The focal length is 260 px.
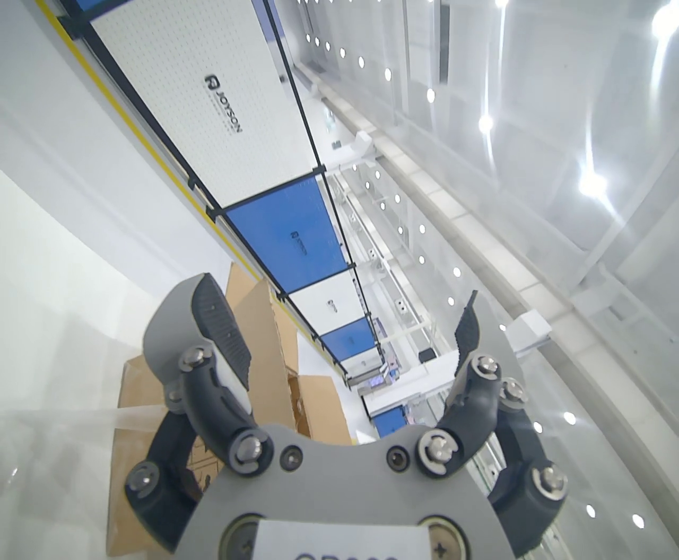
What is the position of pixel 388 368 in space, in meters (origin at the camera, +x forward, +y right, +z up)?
(6.345, 1.044, -2.217)

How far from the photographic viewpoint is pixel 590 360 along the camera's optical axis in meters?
4.217

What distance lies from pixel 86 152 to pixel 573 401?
24.337 feet

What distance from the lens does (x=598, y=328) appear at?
4359 millimetres

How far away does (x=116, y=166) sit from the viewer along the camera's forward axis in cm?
134.1

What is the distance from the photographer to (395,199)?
24.932 feet

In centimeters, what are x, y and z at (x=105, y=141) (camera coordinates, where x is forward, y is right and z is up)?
(131.6, -134.9, 77.4)

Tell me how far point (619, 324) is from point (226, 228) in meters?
6.435

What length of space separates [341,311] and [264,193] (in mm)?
2358

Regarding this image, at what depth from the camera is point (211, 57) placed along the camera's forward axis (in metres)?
1.587

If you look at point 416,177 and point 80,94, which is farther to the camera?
point 416,177

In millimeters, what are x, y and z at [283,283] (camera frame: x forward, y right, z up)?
(3338, -834, -51)

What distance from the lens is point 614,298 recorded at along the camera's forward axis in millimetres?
4028

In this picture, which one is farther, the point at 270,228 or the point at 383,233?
the point at 383,233

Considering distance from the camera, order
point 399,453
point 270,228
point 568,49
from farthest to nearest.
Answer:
point 568,49 > point 270,228 > point 399,453

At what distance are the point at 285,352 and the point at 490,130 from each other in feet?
19.942

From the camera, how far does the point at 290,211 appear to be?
8.511ft

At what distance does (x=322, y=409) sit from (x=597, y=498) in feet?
23.919

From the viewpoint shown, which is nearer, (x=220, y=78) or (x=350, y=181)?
(x=220, y=78)

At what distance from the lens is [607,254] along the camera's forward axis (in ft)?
12.806

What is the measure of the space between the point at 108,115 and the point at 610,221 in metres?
6.008

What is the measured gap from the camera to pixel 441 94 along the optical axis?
5.411 meters

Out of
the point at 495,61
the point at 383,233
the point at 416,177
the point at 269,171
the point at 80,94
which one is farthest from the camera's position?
the point at 383,233
